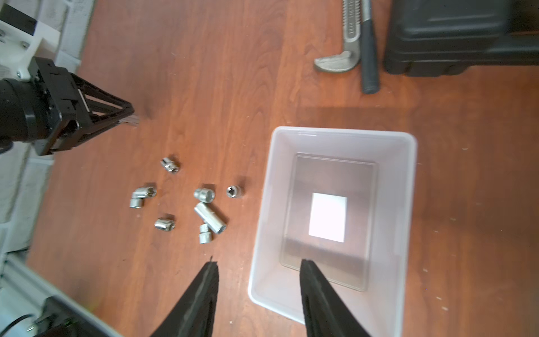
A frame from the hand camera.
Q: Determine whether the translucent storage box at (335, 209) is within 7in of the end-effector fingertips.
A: Yes.
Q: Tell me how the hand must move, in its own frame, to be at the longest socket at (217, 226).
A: 2.3in left, then 3.6in down, then 5.0in forward.
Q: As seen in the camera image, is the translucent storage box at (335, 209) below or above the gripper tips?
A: Above.
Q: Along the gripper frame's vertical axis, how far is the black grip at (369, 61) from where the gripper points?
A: 3.6in up.
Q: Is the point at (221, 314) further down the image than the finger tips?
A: Yes.
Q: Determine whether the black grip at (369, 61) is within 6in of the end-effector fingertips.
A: No.
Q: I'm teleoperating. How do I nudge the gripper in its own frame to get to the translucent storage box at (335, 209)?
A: 3.2in right, then 1.9in down, then 4.2in forward.
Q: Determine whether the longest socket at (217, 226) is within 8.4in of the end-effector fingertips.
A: Yes.
